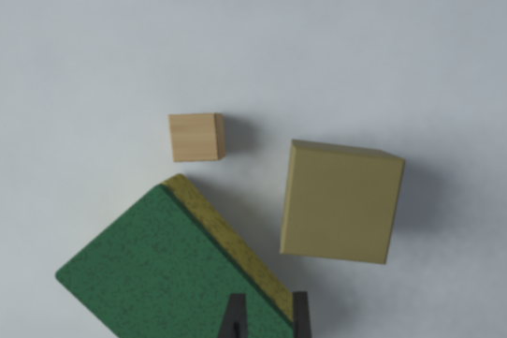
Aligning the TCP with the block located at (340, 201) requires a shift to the right.
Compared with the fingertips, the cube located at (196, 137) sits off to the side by 4 cm left.
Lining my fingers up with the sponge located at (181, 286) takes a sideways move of 4 cm left.
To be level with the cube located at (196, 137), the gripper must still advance 4 cm.
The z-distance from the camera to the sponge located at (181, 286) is 18 cm.
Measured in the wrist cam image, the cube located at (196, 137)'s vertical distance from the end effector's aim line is 7 cm up.
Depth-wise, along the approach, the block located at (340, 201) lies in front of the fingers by 2 cm.
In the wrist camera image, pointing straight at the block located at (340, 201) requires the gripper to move up.
